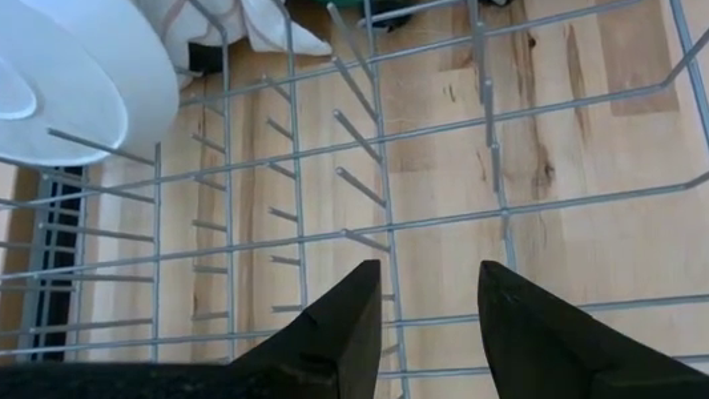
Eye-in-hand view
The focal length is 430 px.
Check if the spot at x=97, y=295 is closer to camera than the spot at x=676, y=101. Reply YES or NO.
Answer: NO
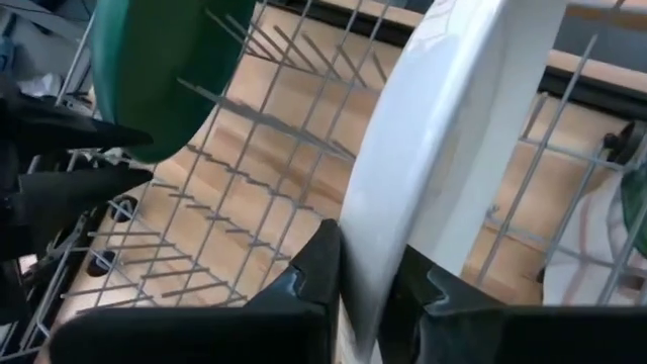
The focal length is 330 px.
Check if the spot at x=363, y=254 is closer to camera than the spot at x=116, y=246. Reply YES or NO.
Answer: YES
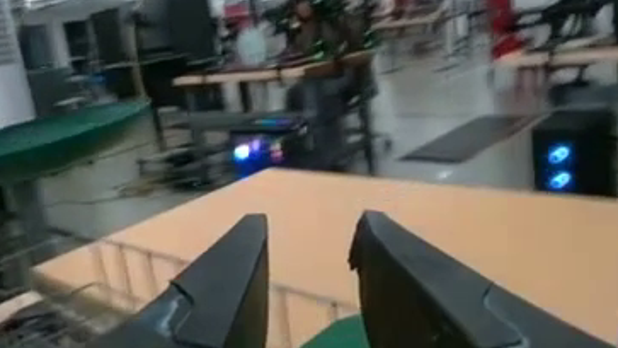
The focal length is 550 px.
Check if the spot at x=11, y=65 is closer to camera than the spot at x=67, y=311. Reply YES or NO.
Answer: NO
